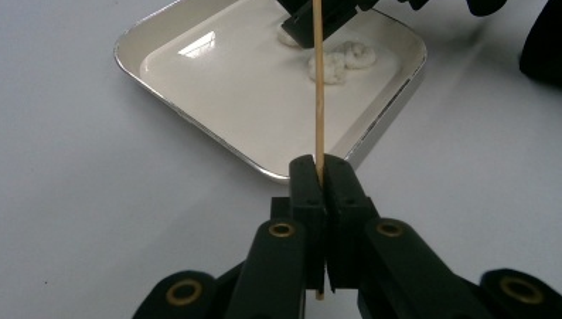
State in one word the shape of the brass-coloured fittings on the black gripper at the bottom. Round
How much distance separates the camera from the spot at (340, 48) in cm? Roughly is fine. 20 cm
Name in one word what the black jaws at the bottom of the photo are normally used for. Gripping
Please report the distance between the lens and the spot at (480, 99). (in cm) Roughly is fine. 20 cm
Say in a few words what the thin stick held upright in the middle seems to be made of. Wood or bamboo
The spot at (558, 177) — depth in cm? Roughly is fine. 17 cm
